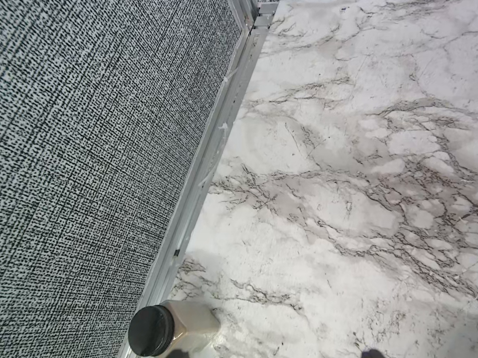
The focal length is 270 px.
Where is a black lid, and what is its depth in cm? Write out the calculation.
Location: (150, 331)
Opposite edges: (128, 330), (173, 330)
Size in the image = 173 - 128 = 45 px
Physical size ~ 4.2 cm
Distance from the camera = focal length * physical size / size in the image = 270 * 4.2 / 45 = 25.2 cm
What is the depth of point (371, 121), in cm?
36.6
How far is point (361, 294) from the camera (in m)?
0.306
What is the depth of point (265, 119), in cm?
41.6
